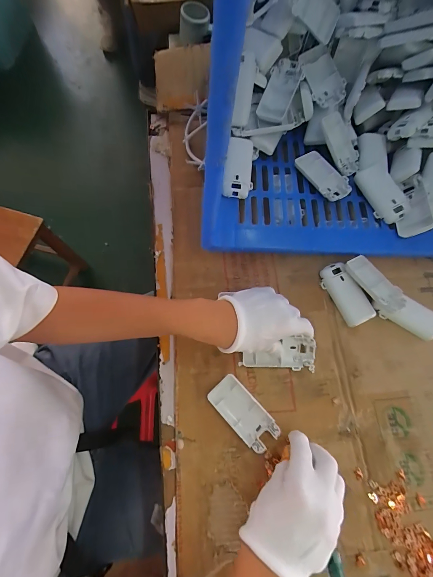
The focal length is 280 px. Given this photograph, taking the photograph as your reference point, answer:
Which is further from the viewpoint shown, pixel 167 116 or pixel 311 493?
pixel 167 116

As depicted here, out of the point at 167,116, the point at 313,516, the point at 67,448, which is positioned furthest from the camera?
the point at 167,116

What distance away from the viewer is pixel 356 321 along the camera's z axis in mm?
403

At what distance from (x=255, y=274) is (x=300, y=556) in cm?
32.1

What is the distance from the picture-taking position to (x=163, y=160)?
1.629 ft

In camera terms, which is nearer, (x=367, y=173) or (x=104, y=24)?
(x=367, y=173)

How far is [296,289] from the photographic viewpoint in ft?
1.40

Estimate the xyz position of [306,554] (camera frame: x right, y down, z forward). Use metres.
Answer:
(0.078, 0.230, 0.239)

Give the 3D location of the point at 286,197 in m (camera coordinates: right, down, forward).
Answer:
(0.111, -0.143, 0.443)

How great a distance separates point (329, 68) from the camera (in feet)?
1.44

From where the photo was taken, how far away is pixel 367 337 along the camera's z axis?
400 millimetres

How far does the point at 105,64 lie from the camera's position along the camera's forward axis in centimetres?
157.2

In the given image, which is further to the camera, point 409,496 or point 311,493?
point 409,496

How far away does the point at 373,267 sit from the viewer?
16.37 inches

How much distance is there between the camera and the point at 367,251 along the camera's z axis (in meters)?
0.42

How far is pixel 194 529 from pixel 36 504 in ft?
0.57

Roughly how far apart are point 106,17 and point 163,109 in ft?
4.58

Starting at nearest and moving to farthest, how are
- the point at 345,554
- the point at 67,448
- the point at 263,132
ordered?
the point at 345,554 < the point at 67,448 < the point at 263,132

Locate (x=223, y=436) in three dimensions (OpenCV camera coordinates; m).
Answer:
(0.010, 0.192, 0.357)

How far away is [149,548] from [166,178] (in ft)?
1.95

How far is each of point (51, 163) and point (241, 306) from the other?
1.74m

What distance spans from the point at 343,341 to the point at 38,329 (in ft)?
1.30

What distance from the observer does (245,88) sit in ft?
1.38
